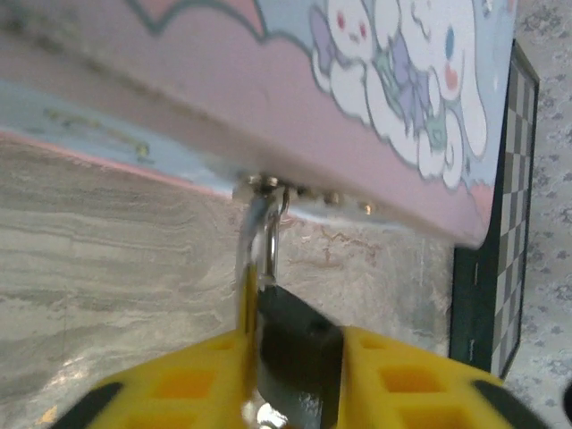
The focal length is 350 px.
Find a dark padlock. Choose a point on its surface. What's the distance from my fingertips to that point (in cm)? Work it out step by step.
Where the fingertips would meet: at (295, 347), depth ≈ 9.3 cm
Dark padlock: at (300, 344), depth ≈ 7.9 cm
Ahead = object depth - fingertip depth = 7.9 - 9.3 = -1.4 cm
Right of the fingertips ≈ 0.1 cm
Down from the fingertips ≈ -0.6 cm
Straight-line distance = sqrt(ahead^2 + right^2 + down^2) = sqrt((-1.4)^2 + 0.1^2 + (-0.6)^2) = 1.5 cm
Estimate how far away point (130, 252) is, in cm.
10.5
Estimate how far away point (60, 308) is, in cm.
9.2
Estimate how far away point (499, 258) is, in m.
0.33
